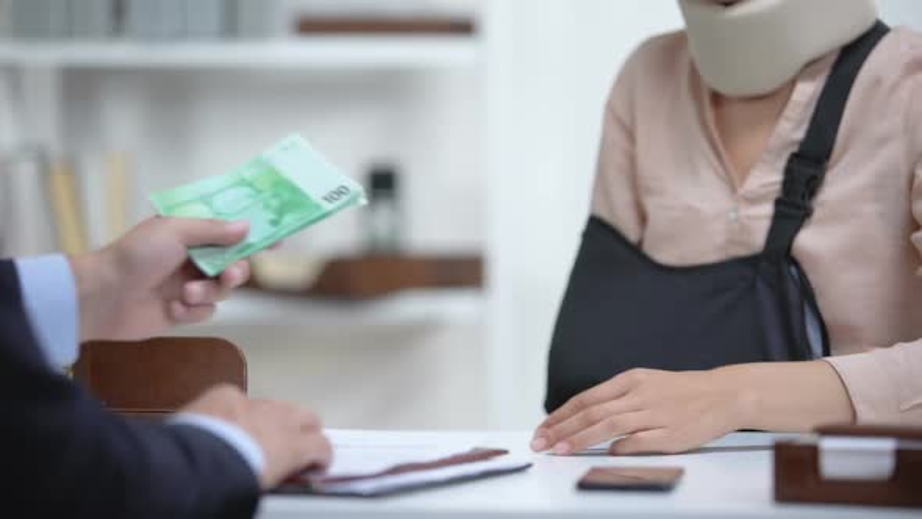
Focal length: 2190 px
Question: the surface at (550,250) or the 100 euro note near (263,199) nearer to camera
Tell me briefly.
Answer: Looks like the 100 euro note near (263,199).

Question: How far are the 100 euro note near (263,199) and the black arm sling near (707,294) from each other? Tell me briefly.
Answer: Just about 41 centimetres.

Question: Compared with the surface at (532,350), is the black arm sling farther from the camera? (Y/N)
Answer: N

Question: How far does the surface at (743,419) lie from the point of view of this shot? Tell me briefly.
Answer: The surface at (743,419) sits about 165 centimetres away.

Question: The surface at (868,204) is less than 140 centimetres from camera, true? (Y/N)
Answer: N

